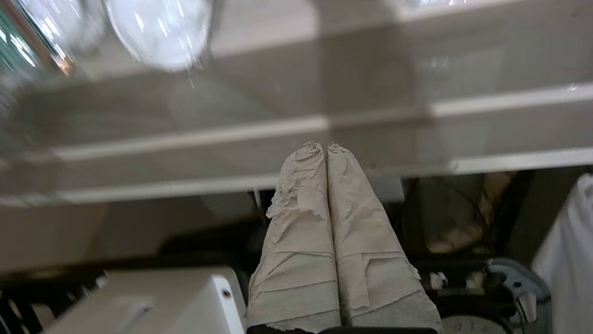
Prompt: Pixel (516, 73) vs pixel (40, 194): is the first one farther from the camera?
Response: Nope

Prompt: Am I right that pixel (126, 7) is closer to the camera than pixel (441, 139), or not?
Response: Nope

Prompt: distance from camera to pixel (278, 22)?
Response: 44.5 cm

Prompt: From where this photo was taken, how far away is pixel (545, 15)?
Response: 35.0 cm

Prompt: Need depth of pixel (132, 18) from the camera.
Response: 40.3 cm

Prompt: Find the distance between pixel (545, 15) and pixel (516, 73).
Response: 7.9 cm

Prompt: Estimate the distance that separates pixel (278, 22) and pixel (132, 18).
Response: 16.7 cm

